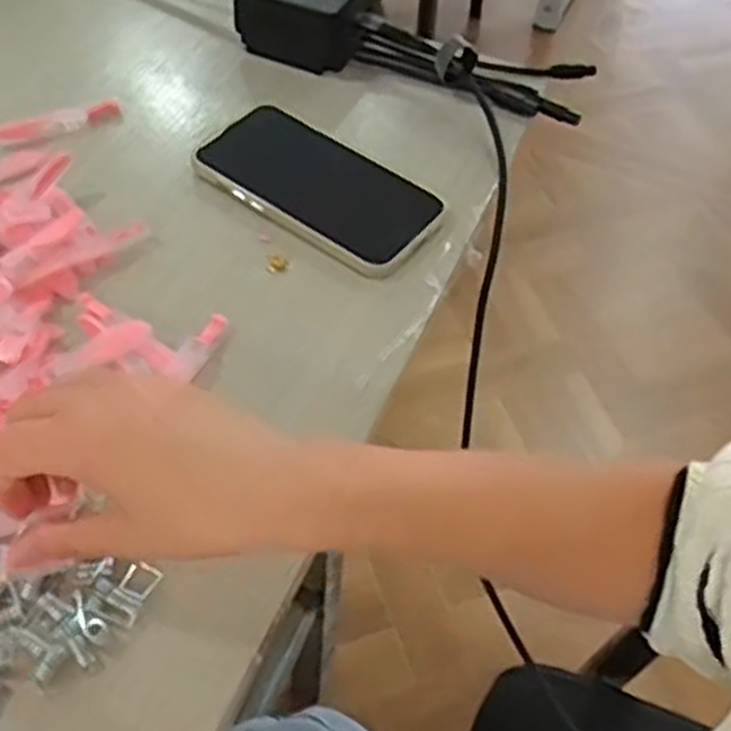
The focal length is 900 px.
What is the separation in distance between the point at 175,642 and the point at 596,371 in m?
1.12

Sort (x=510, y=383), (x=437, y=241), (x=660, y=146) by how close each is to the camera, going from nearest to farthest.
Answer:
(x=437, y=241) → (x=510, y=383) → (x=660, y=146)

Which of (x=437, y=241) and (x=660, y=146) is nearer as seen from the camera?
(x=437, y=241)

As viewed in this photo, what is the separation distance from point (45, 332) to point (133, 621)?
15.8cm

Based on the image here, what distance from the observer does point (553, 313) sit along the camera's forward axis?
1427 mm

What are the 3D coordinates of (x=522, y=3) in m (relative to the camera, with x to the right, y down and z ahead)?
(0.342, -0.790, 1.915)

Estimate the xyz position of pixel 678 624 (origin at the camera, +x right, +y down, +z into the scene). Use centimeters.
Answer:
(12.4, 10.2, 36.1)

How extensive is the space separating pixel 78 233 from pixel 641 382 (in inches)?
42.99

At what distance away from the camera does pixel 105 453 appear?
1.051ft

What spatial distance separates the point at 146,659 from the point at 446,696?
846mm

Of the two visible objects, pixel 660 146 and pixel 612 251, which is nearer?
pixel 612 251

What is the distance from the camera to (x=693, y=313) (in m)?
1.47

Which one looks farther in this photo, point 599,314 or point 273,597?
point 599,314

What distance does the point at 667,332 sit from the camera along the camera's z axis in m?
1.45

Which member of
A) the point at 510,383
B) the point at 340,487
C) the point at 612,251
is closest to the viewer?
the point at 340,487

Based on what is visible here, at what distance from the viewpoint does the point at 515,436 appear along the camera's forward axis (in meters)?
1.31

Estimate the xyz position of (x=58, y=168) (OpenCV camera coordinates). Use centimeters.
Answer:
(-17.2, -11.0, 49.7)

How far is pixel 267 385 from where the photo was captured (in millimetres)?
446

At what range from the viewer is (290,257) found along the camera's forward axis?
0.50 metres

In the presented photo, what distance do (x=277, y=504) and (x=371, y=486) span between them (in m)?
0.04

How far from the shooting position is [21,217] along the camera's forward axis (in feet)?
1.55

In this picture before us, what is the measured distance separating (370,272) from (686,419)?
1023 millimetres

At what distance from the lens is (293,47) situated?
1.924 ft
